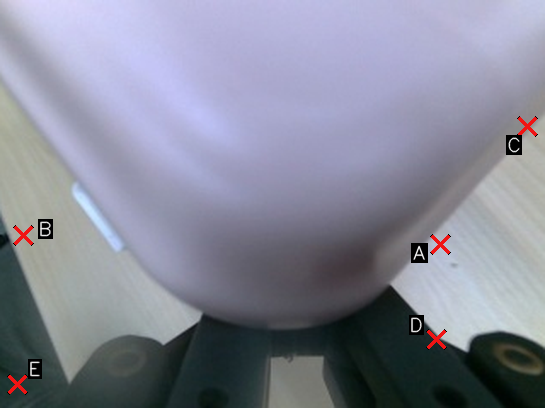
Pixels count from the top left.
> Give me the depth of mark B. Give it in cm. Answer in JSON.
{"answer_cm": 31}
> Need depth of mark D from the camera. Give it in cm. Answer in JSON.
{"answer_cm": 6}
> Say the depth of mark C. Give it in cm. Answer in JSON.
{"answer_cm": 25}
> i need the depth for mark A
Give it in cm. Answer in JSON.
{"answer_cm": 25}
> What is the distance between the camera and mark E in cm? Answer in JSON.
{"answer_cm": 36}
